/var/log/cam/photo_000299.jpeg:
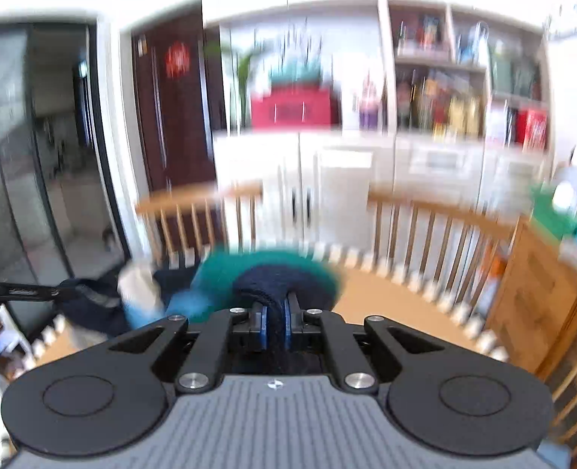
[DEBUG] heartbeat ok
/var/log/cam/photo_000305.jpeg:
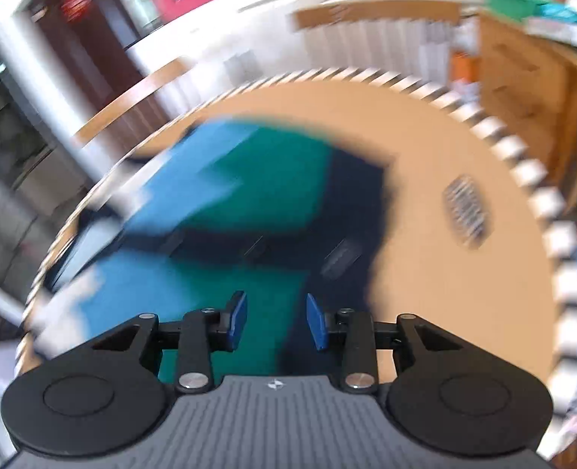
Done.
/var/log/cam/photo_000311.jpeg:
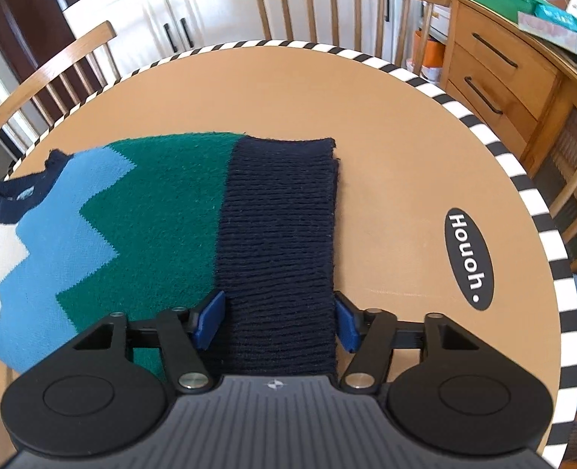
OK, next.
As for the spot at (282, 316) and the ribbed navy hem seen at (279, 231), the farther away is the ribbed navy hem seen at (279, 231).
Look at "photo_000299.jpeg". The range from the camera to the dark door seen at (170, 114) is 1.98 m.
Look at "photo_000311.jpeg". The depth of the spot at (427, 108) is 0.26 m.
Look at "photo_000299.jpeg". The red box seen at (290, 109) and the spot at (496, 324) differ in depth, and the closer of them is the spot at (496, 324).
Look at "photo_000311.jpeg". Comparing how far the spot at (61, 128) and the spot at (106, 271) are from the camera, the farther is the spot at (61, 128).
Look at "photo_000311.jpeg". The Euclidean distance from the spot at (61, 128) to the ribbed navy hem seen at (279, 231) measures 0.54 m.
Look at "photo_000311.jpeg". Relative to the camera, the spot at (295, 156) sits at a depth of 0.20 m.
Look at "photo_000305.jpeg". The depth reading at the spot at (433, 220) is 0.23 m.
